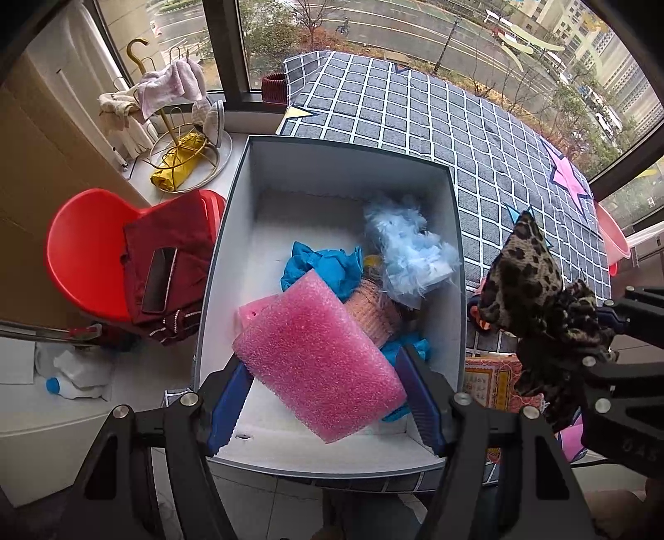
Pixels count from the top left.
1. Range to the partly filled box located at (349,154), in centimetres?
Maybe 22.7 cm.
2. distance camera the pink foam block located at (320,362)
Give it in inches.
Somewhere near 3.8 in.
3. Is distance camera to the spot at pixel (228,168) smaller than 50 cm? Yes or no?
No.
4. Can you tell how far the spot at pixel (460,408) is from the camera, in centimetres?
Roughly 6.7 cm.
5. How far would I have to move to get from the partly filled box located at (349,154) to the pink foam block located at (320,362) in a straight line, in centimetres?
I'd say 20.6 cm.
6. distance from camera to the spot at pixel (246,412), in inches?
About 9.4 in.
